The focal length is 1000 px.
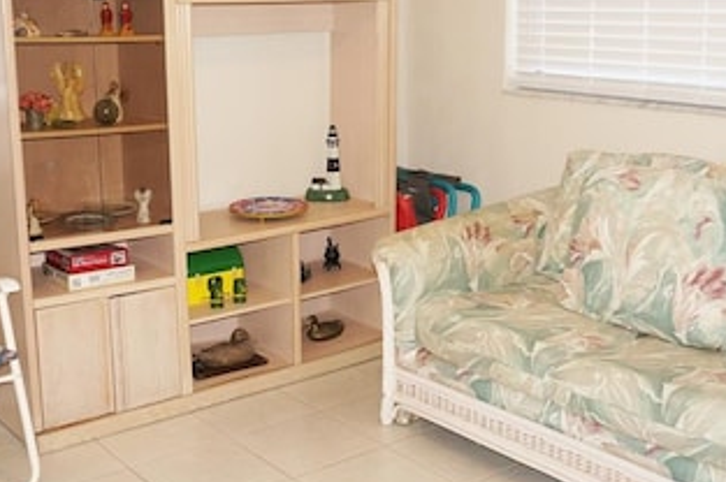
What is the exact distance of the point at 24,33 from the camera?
10.8 ft

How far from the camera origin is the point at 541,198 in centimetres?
380

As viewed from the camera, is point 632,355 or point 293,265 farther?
point 293,265

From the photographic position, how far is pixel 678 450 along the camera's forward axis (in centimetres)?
267

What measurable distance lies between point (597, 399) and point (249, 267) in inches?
68.9

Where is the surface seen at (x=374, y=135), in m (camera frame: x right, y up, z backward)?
(0.05, 0.44, -4.13)

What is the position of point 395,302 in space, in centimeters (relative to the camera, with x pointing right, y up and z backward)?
(11, -21, -343)

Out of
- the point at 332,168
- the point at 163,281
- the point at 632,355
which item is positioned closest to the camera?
the point at 632,355

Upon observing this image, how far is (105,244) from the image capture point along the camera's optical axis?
361 centimetres

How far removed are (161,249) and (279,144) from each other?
2.85 feet

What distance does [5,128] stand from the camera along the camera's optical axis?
10.4ft

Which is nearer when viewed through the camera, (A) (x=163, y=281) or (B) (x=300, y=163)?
(A) (x=163, y=281)

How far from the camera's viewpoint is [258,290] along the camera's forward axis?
13.2ft

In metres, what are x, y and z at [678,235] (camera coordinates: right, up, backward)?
(0.97, 0.02, -3.10)

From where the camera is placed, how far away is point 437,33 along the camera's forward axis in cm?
446

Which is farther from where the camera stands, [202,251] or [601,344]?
[202,251]

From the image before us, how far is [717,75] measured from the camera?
3.46 m

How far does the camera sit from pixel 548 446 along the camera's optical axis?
9.97ft

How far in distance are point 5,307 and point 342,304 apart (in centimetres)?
176

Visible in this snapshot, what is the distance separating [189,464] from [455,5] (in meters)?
2.27

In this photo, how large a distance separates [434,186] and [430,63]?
613 mm

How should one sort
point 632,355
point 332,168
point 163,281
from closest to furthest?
point 632,355 < point 163,281 < point 332,168

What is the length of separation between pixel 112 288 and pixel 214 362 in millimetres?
633
